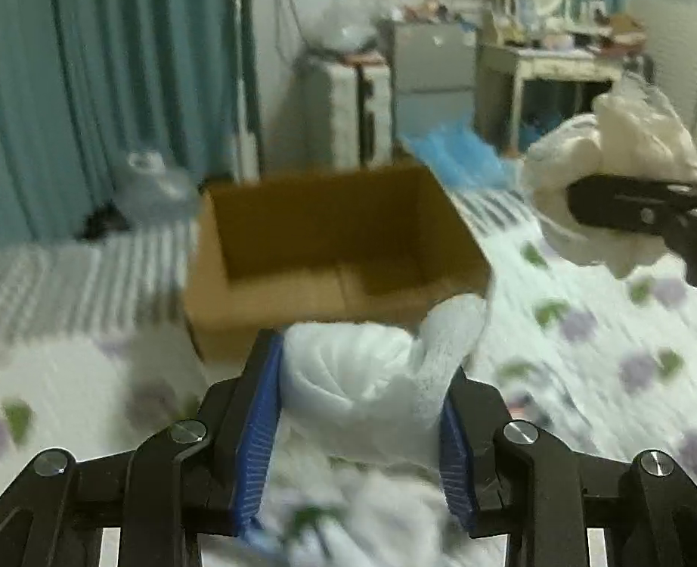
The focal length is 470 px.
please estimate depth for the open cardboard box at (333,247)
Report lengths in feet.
That's 1.6 ft.
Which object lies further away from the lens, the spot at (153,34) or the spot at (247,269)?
The farther one is the spot at (153,34).
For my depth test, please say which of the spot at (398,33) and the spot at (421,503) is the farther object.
The spot at (398,33) lies farther out.
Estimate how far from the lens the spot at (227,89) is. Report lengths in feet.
Depth: 6.6 ft.
